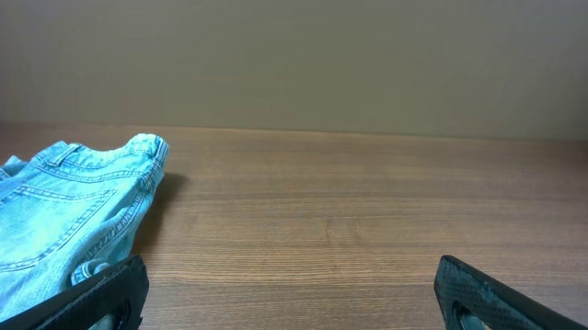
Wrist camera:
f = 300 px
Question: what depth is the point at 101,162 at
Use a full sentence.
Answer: The estimated depth of the point at 101,162 from the camera is 0.401 m.

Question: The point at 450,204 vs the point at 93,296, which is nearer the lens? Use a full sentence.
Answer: Between the point at 450,204 and the point at 93,296, the one that comes first in depth is the point at 93,296.

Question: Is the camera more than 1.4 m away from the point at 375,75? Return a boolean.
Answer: false

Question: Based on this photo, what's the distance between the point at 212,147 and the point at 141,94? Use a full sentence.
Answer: The point at 212,147 and the point at 141,94 are 0.183 m apart.

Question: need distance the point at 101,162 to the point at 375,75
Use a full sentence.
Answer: The Euclidean distance from the point at 101,162 to the point at 375,75 measures 0.484 m.

